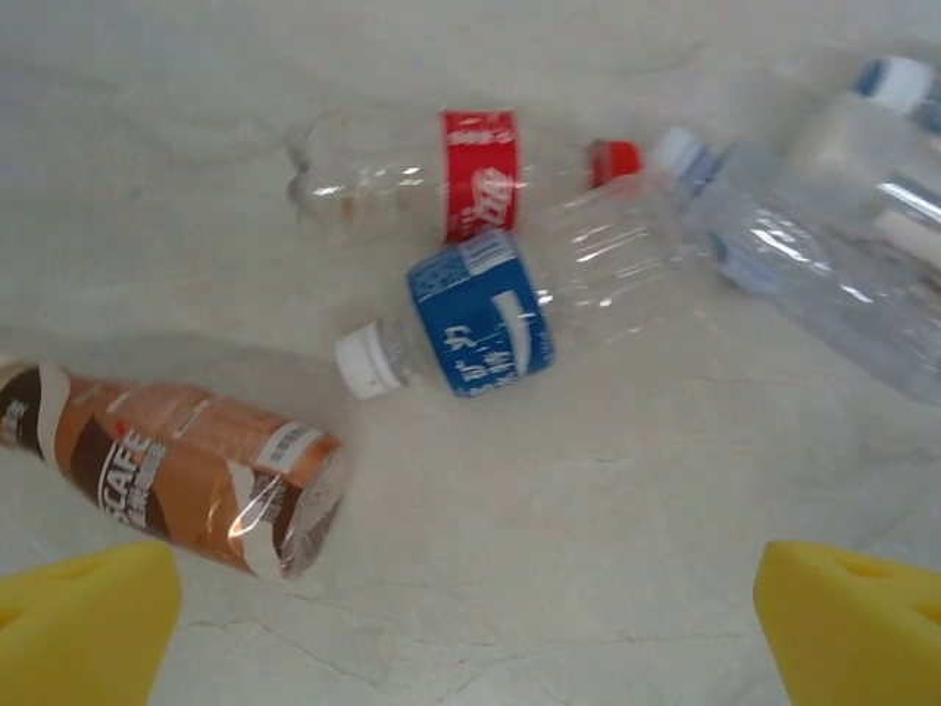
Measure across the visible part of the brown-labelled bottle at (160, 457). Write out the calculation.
True size ≈ 5.6 cm
Endpoints: (134, 527), (188, 384)
Size in pixels = sqrt((188 - 134)^2 + (527 - 384)^2) = 153 px
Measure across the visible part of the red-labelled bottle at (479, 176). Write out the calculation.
True size ≈ 14.2 cm
Endpoints: (296, 175), (612, 178)
Size in pixels = sqrt((612 - 296)^2 + (178 - 175)^2) = 316 px
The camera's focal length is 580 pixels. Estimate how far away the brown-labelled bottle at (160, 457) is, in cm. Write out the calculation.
Depth = focal length * true size / size in pixels = 580 * 5.6 / 153 = 21.2 cm
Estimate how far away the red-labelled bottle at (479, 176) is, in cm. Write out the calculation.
Depth = focal length * true size / size in pixels = 580 * 14.2 / 316 = 26.1 cm
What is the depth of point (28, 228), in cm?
27.9
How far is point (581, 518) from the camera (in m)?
0.269
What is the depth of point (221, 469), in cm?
20.4
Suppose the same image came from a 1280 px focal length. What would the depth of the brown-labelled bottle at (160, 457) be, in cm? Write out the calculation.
Depth = focal length * true size / size in pixels = 1280 * 5.6 / 153 = 46.8 cm
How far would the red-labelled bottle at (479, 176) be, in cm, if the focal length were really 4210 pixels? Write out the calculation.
Depth = focal length * true size / size in pixels = 4210 * 14.2 / 316 = 189.2 cm
